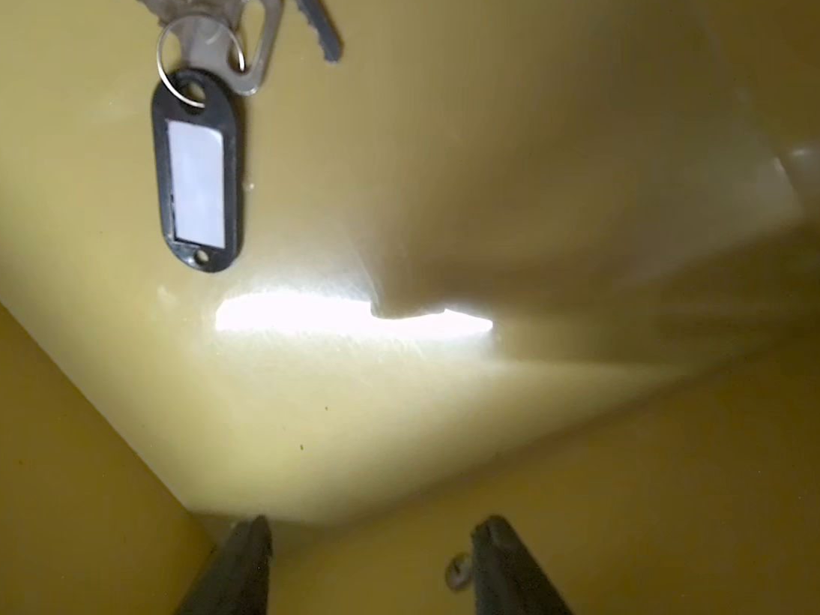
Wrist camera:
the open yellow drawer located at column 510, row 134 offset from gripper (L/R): Right: 0.031 meters
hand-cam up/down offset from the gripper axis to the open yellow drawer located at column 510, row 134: Up: 0.062 meters
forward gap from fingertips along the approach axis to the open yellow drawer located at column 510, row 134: 0.047 meters
